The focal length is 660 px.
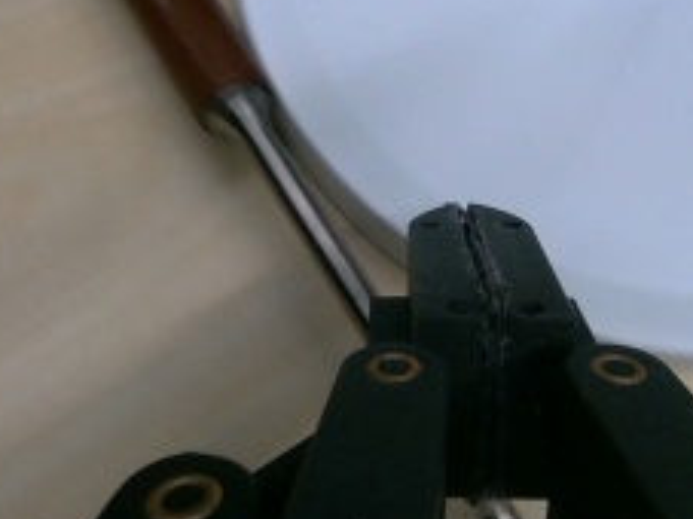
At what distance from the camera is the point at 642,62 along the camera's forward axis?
149mm

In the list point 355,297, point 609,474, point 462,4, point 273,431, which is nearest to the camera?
point 609,474

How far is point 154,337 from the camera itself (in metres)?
0.130

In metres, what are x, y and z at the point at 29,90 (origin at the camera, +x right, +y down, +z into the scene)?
(-0.068, -0.037, 0.146)

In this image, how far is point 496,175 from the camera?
13.6cm

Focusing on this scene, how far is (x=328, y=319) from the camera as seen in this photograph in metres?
0.133

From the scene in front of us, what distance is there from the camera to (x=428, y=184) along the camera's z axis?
0.437 ft

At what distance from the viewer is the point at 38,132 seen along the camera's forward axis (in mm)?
143

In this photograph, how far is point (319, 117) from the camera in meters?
0.136

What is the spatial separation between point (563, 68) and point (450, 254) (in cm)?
8.1

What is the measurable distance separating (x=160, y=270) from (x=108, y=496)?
4.2 cm

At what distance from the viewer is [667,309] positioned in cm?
12.7

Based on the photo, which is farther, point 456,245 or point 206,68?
point 206,68

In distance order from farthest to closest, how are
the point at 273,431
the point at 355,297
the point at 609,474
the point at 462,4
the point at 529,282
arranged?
the point at 462,4 > the point at 273,431 > the point at 355,297 > the point at 529,282 > the point at 609,474

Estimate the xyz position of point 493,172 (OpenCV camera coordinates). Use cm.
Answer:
(3.1, -1.8, 13.6)

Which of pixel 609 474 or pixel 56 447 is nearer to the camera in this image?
pixel 609 474

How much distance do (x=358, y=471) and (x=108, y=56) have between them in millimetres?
124

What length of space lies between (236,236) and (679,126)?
102 mm

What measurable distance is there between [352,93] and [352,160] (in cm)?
1.7

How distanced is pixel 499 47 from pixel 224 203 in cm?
7.1

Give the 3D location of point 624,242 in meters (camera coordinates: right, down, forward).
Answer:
(0.058, -0.003, 0.132)

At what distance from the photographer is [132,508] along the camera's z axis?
5.8 centimetres

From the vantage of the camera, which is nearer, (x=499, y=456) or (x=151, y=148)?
(x=499, y=456)
